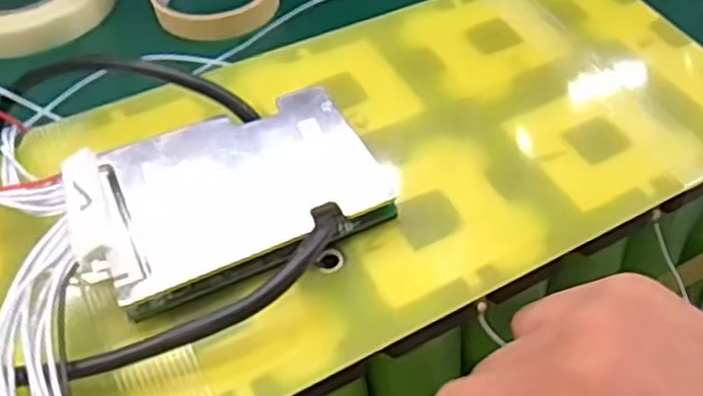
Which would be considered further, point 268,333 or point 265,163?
point 265,163

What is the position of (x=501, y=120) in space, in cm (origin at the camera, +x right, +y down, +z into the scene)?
(5.5, -2.8, 25.9)

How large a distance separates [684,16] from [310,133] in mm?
396

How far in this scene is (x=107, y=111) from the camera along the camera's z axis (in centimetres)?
28.2

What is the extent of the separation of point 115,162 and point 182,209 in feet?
0.09

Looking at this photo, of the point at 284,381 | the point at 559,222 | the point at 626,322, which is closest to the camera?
the point at 626,322

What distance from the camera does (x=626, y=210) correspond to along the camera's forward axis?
0.742ft

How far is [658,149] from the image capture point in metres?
0.24

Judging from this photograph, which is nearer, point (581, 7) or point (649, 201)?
point (649, 201)

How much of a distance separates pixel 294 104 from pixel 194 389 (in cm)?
10.0

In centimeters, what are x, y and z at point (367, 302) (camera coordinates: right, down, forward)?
(0.6, 3.0, 21.5)

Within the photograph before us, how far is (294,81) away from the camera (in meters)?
0.28

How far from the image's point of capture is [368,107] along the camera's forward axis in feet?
0.89

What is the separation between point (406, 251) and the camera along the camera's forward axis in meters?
0.22

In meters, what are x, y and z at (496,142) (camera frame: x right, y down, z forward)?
(0.051, -0.020, 0.251)

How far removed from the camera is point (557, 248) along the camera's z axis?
0.719ft

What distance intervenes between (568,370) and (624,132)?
11.7cm

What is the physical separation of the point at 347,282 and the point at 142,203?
6.5 centimetres

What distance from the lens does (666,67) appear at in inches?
10.44

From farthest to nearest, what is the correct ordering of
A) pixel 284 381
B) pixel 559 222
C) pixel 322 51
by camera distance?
pixel 322 51, pixel 559 222, pixel 284 381

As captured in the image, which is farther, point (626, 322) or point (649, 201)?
point (649, 201)

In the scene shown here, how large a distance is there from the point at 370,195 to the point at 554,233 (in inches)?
2.31

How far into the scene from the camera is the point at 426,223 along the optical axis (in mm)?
230
